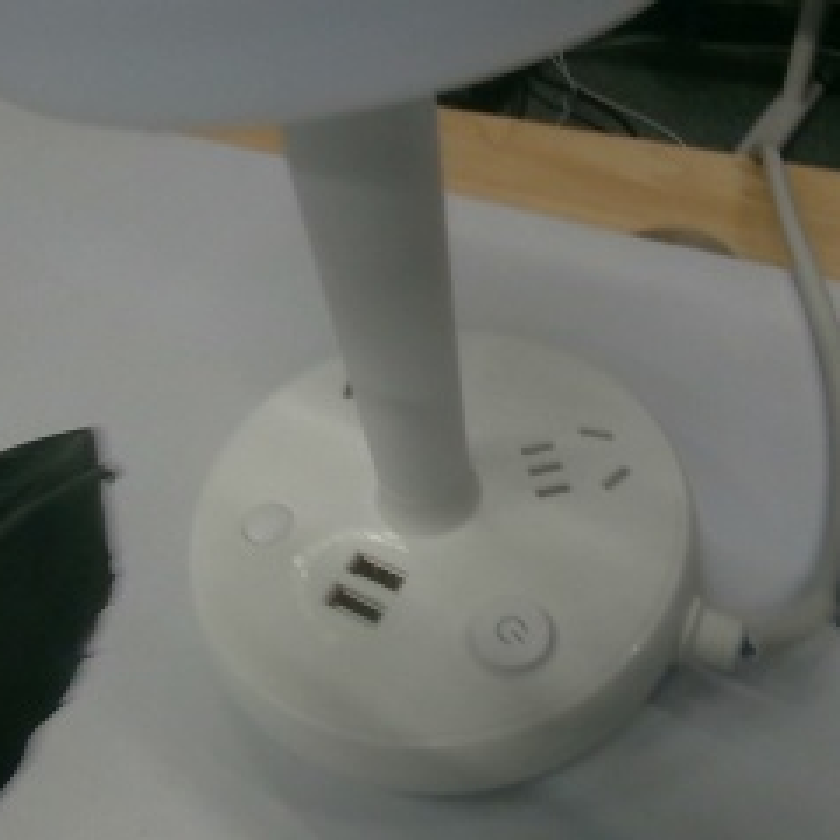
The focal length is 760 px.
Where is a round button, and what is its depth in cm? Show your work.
Position in the image: (512, 628)
Edges: (470, 635), (551, 635)
Span in the image = 551 - 470 = 81 px
True span ≈ 1.6 cm
Depth = focal length * true span / span in the image = 760 * 1.6 / 81 = 15.0 cm
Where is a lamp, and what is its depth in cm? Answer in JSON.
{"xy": [449, 603], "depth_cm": 15.8}
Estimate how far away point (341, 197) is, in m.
0.113
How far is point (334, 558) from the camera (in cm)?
17.0
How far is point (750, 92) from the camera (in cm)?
149.1
